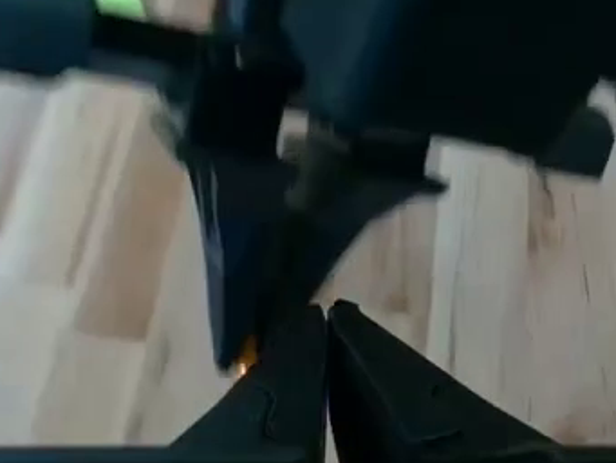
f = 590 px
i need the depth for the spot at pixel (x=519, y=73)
12 cm
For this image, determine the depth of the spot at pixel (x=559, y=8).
12 cm
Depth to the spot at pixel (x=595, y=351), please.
27 cm
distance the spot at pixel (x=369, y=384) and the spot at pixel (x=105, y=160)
27 cm
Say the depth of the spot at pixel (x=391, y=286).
28 cm
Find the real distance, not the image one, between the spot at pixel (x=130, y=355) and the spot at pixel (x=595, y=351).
21 cm
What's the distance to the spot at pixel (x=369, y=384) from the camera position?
8 cm
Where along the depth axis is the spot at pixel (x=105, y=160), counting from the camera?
31 cm
